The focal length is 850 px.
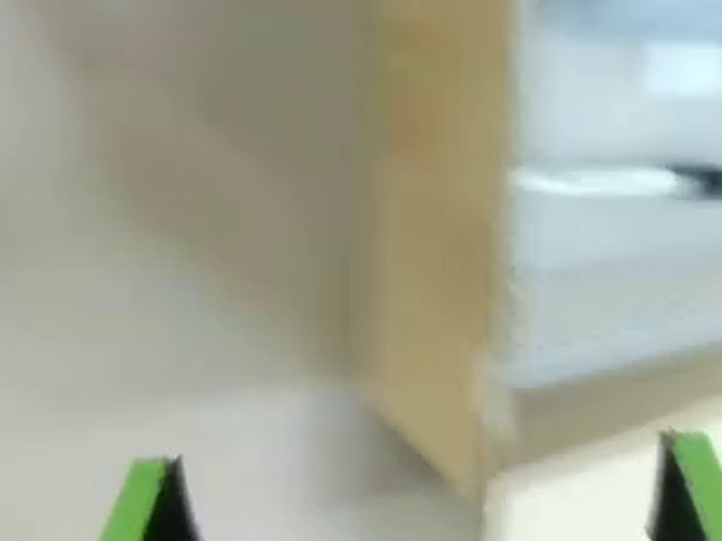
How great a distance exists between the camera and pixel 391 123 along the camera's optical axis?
0.31 m

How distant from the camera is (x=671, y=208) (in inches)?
16.08

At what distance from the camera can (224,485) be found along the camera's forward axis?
358 mm

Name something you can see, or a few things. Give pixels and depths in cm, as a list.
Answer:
- box (429, 107): 28.0 cm

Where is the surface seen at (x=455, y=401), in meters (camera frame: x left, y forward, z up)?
(-0.032, 0.286, -0.044)

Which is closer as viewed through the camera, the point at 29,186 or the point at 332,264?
the point at 29,186

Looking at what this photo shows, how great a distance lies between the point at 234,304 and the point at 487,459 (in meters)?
0.12

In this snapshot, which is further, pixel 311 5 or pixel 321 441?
pixel 321 441

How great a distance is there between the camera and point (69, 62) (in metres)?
0.28

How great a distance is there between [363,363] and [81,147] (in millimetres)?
151

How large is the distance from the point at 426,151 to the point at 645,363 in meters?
0.15

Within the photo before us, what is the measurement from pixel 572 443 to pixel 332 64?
169 mm

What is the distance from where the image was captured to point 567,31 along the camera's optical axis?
0.35m

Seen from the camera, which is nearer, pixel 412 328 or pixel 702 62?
pixel 412 328

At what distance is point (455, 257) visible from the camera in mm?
275

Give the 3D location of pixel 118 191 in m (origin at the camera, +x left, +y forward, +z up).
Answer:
(0.088, 0.300, 0.028)

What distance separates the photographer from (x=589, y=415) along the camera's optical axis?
12.87 inches

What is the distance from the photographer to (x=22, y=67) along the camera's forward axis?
0.27 metres
